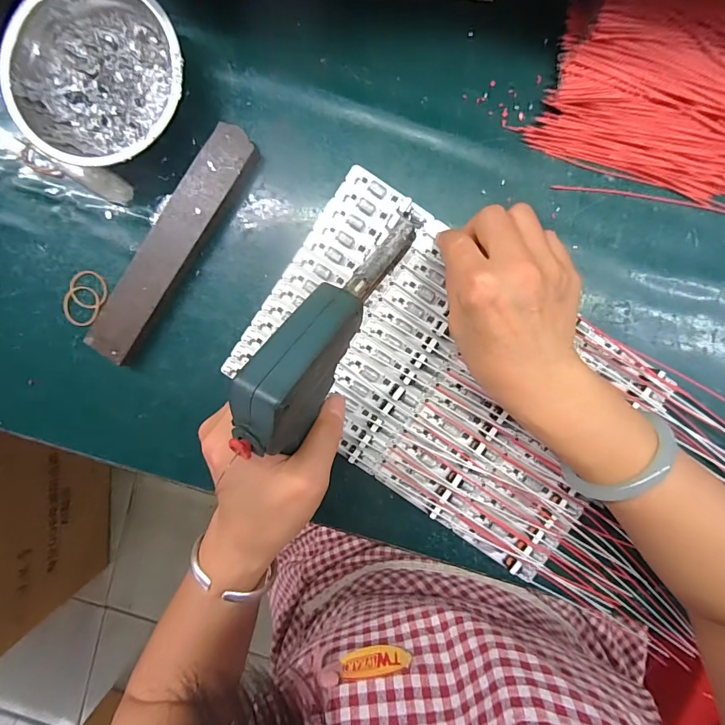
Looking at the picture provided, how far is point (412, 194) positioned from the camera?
312 millimetres

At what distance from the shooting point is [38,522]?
0.87 meters

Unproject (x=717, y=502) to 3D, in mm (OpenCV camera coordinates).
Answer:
(217, 85, 247)

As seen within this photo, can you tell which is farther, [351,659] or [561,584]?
[561,584]

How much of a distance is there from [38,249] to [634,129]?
469mm

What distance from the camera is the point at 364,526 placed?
1.107 ft

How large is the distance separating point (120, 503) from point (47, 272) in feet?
3.30

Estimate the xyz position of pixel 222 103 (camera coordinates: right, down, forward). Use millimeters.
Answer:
(-108, -201, 313)

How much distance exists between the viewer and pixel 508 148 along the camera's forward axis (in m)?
0.30

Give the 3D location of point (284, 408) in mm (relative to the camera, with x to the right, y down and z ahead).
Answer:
(-36, 21, 187)

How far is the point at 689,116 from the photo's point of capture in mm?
283

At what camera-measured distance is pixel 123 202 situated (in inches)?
12.61

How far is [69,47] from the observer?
11.91 inches

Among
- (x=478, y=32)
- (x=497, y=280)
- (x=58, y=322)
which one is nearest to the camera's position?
(x=497, y=280)

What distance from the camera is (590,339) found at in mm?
309

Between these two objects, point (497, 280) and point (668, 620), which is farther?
point (668, 620)

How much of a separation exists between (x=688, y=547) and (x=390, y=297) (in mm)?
250

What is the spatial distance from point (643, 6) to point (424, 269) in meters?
0.22

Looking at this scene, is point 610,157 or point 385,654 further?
point 610,157

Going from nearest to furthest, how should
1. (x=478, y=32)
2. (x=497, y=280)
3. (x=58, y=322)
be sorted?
(x=497, y=280)
(x=478, y=32)
(x=58, y=322)

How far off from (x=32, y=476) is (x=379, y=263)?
0.95 m

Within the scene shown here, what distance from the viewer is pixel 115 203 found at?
12.65 inches

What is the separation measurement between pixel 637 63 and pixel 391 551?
45.0 cm
